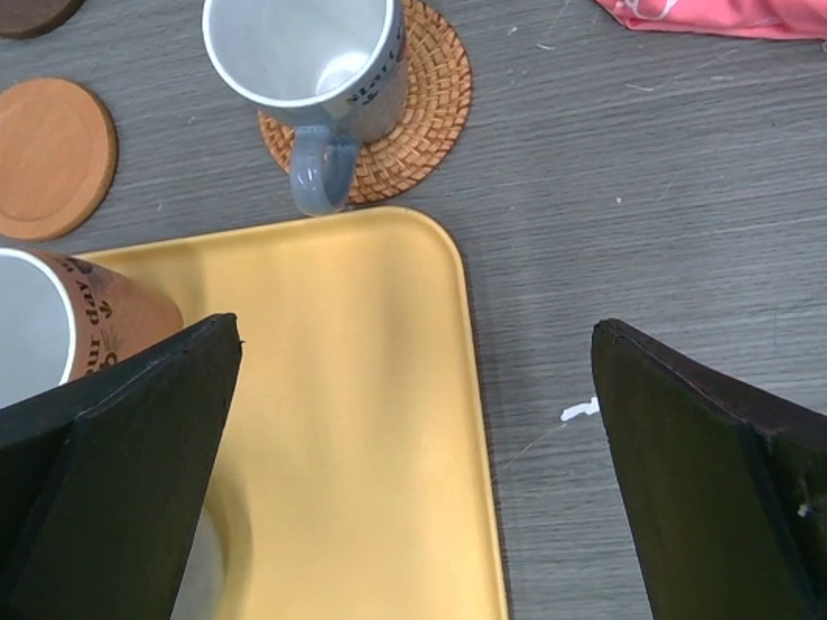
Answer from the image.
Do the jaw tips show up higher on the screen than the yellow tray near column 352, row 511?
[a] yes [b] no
a
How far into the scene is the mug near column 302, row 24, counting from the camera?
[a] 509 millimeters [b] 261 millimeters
b
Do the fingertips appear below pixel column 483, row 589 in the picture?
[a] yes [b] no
b
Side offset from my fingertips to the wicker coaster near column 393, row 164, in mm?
Left by 11 millimeters.
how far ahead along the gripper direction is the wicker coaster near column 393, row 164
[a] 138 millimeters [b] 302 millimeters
a
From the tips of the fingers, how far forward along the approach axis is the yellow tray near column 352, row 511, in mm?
8 millimeters.
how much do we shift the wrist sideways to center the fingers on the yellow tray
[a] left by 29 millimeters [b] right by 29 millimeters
a
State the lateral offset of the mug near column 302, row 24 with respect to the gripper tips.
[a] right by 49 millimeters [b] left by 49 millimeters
b
